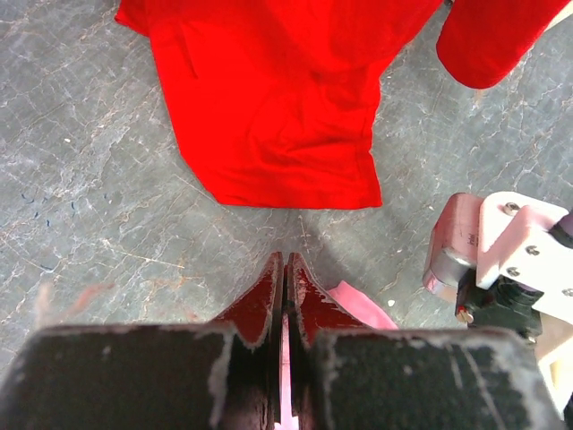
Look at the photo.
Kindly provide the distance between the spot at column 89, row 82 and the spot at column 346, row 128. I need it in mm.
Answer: roughly 266 millimeters
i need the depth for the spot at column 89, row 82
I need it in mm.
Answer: roughly 351 millimeters
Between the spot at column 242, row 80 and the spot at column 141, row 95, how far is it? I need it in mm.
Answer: roughly 105 millimeters
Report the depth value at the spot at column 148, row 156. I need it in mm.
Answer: roughly 351 millimeters
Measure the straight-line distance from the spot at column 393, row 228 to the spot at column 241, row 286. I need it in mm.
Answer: roughly 170 millimeters
